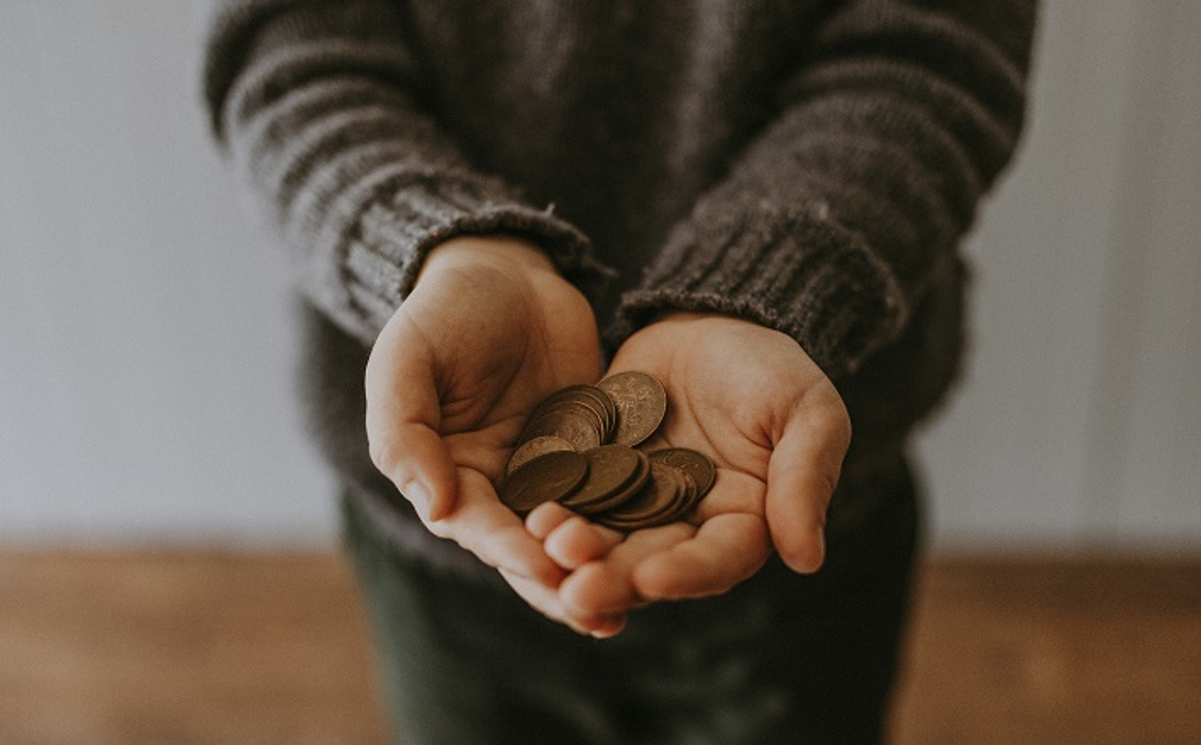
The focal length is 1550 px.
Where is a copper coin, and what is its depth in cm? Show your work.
Pixel: (542, 480)
Endpoints: (500, 500), (586, 459)
Span in pixels = sqrt((586 - 500)^2 + (500 - 459)^2) = 95 px
Actual span: about 2.7 cm
Distance from the camera = focal length * actual span / span in pixels = 1550 * 2.7 / 95 = 44.1 cm
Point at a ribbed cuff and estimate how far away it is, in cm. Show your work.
Pixel: (774, 281)
Endpoints: (656, 264), (903, 302)
Span in pixels = sqrt((903 - 656)^2 + (302 - 264)^2) = 250 px
Actual span: about 7.7 cm
Distance from the camera = focal length * actual span / span in pixels = 1550 * 7.7 / 250 = 47.7 cm
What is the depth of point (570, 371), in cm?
47.2
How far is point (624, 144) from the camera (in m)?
0.549
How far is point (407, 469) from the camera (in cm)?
39.9
